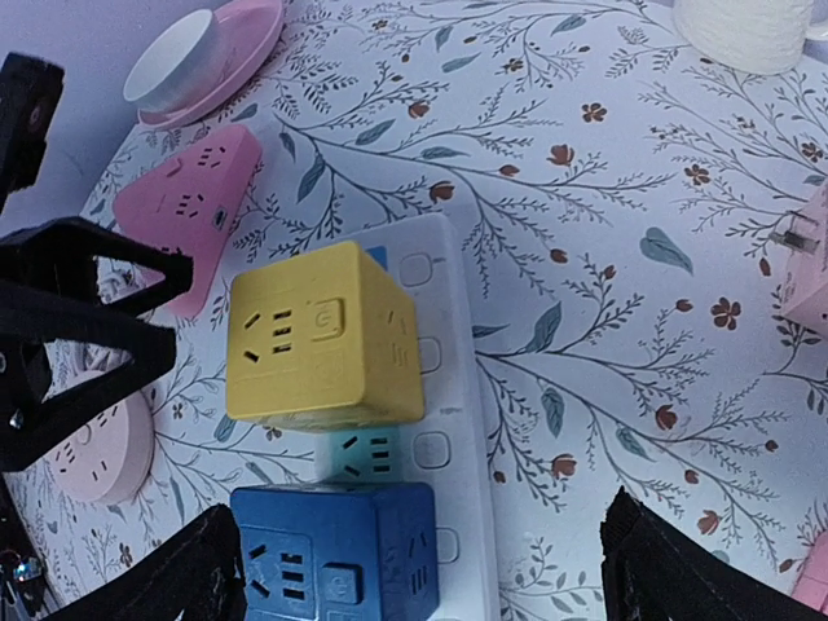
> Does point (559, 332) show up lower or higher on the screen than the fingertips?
Higher
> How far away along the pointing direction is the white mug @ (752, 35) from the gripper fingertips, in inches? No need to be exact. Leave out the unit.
7
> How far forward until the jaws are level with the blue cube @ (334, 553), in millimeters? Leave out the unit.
15
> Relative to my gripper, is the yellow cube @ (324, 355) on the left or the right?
left
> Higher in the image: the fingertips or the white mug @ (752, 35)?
The white mug @ (752, 35)
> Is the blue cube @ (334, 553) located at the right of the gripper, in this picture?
Nope
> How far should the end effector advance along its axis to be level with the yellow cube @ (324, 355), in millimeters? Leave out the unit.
60
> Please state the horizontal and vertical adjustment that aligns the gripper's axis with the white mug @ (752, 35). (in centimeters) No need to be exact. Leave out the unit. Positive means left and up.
(-21, 16)
